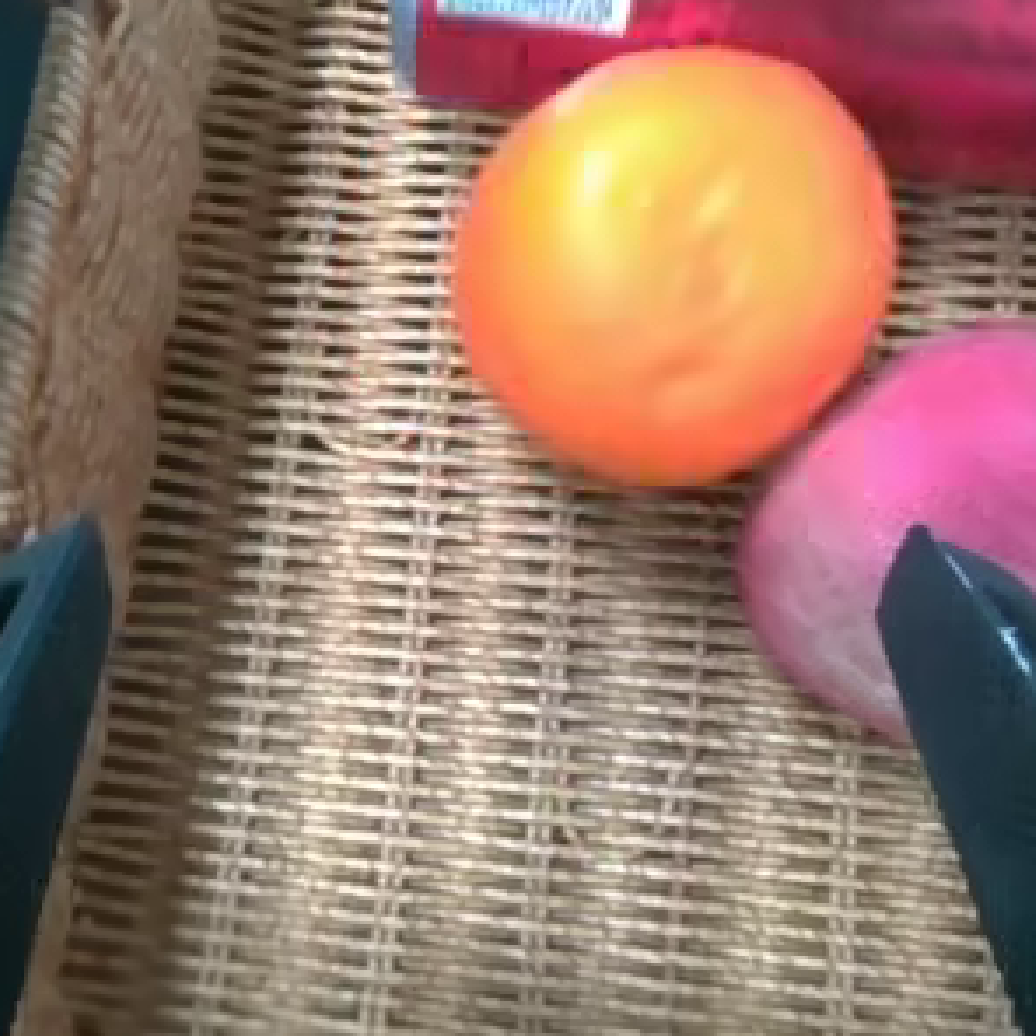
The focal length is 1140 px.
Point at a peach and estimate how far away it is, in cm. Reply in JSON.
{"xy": [1013, 442], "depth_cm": 17.0}
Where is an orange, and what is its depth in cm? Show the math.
Location: (677, 239)
Edges: (516, 421), (835, 102)
Span in pixels = √((835 − 516)² + (421 − 102)²) = 451 px
Real span ≈ 7.2 cm
Distance from the camera = focal length × real span ÷ span in pixels = 1140 × 7.2 ÷ 451 = 18.2 cm
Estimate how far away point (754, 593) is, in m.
0.204
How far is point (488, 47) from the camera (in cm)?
20.6
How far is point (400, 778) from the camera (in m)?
0.230
